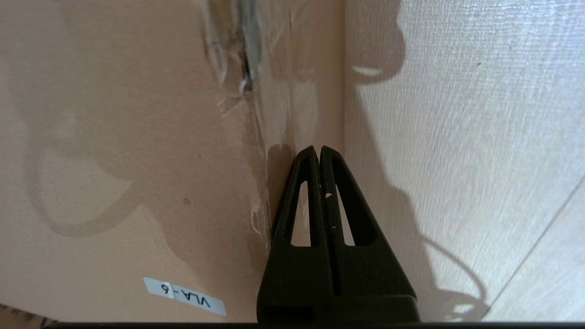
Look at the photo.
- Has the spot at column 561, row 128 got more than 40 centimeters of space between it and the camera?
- No
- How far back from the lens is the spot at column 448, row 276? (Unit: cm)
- Approximately 36.1 centimeters.
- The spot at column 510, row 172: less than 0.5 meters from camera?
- Yes
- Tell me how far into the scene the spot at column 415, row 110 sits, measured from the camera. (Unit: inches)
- Depth: 9.0 inches.
